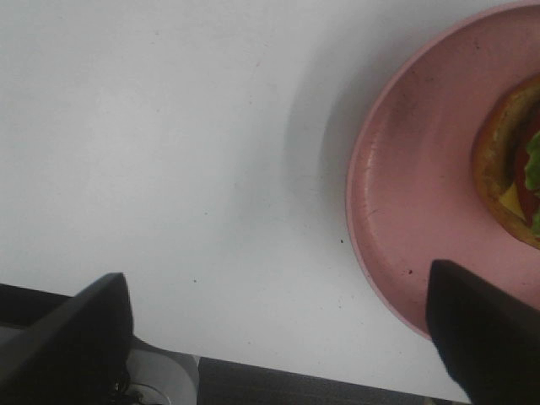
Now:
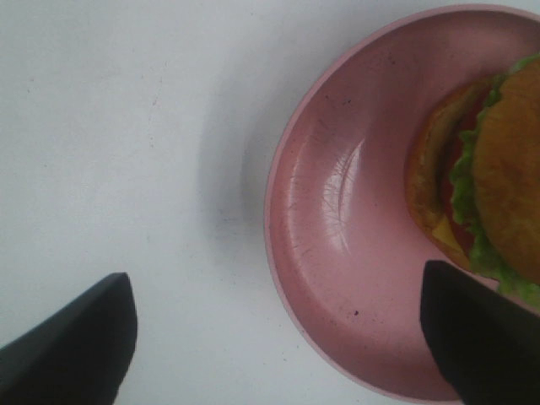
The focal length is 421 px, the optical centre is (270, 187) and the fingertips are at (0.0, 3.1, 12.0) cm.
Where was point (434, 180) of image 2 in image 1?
[505, 155]
